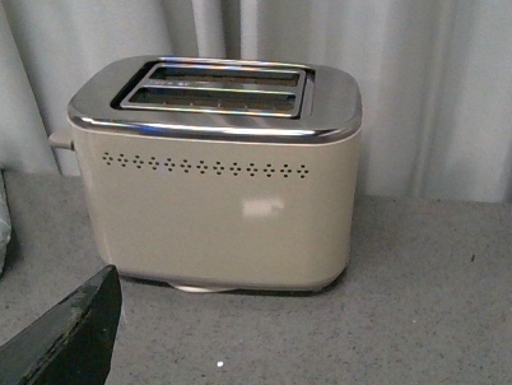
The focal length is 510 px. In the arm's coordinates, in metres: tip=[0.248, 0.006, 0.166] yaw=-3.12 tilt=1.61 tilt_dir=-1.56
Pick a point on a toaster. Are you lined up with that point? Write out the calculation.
Toaster: pixel (215, 174)
Where the gripper would land if lowered straight down: below the image
Offset right in the image ≈ -0.059 m
Offset up in the image ≈ 0.278 m
Image right, in the arm's axes = (cos(yaw), sin(yaw)) = (cos(-3.12), sin(-3.12)) = (-1.000, -0.022)
Image up, in the arm's axes = (-sin(yaw), cos(yaw)) = (0.022, -1.000)
Move = offset right × image right + offset up × image up = -0.059 × (-1.000, -0.022) + 0.278 × (0.022, -1.000) = (0.065, -0.277) m
Target = tip + move = (0.248, 0.006) + (0.065, -0.277) = (0.313, -0.271) m
Length of the move = √(0.065² + (-0.277)²) = 0.285 m
Lined up (within 0.02 m)? 0.285 ≥ 0.02, so no
